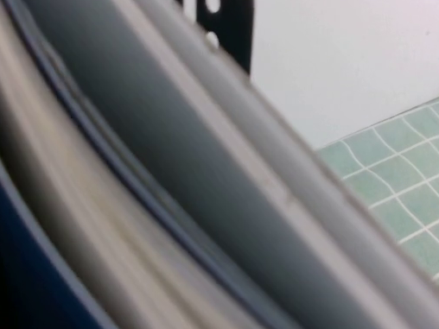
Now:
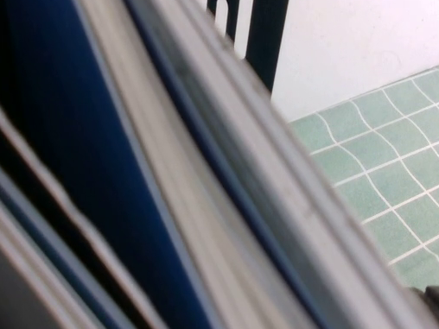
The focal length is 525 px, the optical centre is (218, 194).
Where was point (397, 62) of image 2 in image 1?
[385, 100]
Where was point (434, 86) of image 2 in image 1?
[425, 122]
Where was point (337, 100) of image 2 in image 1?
[327, 141]
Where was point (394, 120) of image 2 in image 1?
[387, 158]
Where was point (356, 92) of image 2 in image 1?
[346, 132]
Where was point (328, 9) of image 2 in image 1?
[310, 51]
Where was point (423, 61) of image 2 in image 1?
[412, 98]
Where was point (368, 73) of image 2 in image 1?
[357, 113]
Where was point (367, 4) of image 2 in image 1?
[349, 45]
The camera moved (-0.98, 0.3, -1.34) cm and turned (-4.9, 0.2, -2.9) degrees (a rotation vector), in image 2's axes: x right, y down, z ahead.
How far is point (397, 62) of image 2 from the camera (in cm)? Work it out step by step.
Same point in image 1: (385, 100)
Lens distortion: small
With the camera's turn undone = (385, 100) rotated by (4.9, -0.2, 2.9) degrees = (392, 62)
Parallax in x = 392 - 397 = -5 px, too small to triangulate
Estimated depth ~ 59.1 cm
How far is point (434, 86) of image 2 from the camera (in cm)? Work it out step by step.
Same point in image 1: (425, 122)
Lens distortion: small
With the camera's turn undone = (425, 122) rotated by (4.9, -0.2, 2.9) degrees = (430, 87)
Parallax in x = 430 - 434 = -4 px, too small to triangulate
Estimated depth ~ 67.3 cm
